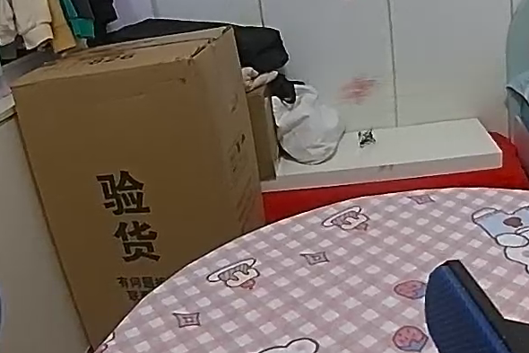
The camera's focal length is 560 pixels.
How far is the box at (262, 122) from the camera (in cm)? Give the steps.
Real size ≈ 24.8 cm
Endpoints: (257, 90), (271, 179)
Size in the image = sqrt((271 - 257)^2 + (179 - 90)^2) = 90 px
Depth = focal length * real size / size in the image = 560 * 24.8 / 90 = 154.3 cm
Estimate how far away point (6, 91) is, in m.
1.348
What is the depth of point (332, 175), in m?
1.488
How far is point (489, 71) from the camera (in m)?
1.608
